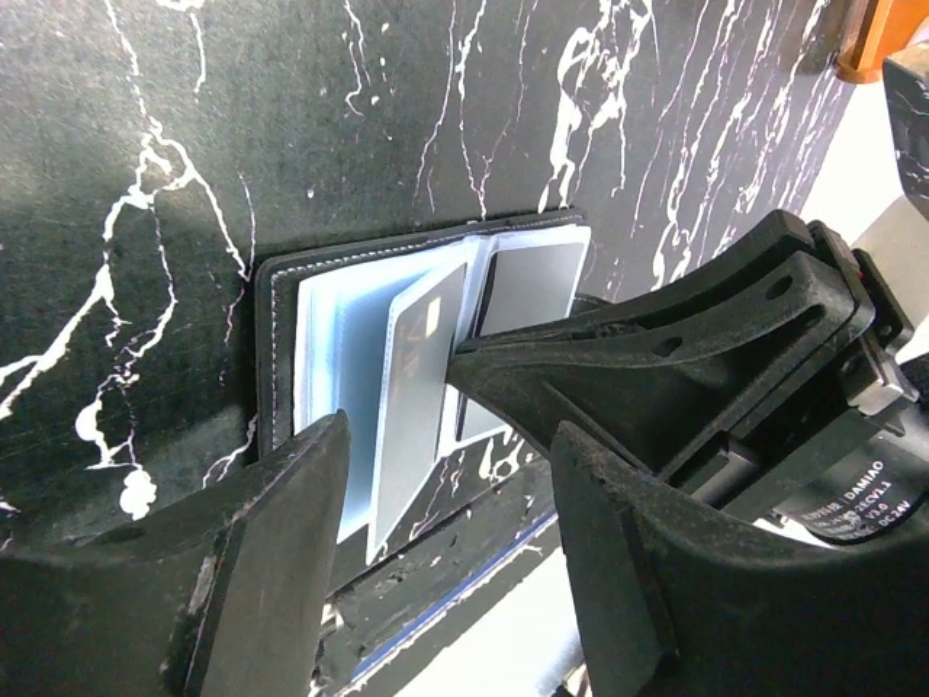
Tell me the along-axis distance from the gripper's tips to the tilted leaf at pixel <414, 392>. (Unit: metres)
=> Around 0.028 metres to go.
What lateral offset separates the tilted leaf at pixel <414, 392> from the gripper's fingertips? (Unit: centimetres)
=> 1.1 centimetres to the left, more or less.
